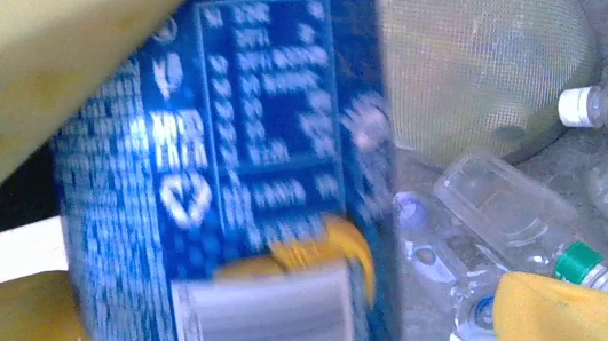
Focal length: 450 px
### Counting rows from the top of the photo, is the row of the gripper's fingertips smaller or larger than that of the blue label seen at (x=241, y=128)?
larger

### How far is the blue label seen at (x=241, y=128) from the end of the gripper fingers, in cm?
about 5.2 cm

